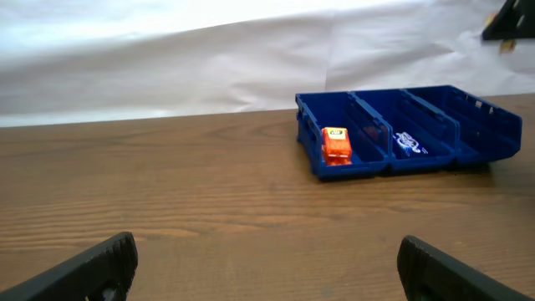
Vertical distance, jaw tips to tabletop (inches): 6.7
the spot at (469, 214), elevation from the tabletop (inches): 0.0
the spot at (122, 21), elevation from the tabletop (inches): 7.9
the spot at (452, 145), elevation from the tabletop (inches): 1.9
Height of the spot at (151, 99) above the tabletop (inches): 1.7
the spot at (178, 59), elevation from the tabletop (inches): 5.0
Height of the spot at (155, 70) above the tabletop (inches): 4.2
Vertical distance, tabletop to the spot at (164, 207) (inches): 0.0
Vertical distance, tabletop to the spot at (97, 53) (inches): 5.7
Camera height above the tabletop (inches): 9.9
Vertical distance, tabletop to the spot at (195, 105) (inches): 0.9
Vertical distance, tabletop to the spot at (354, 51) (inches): 5.0
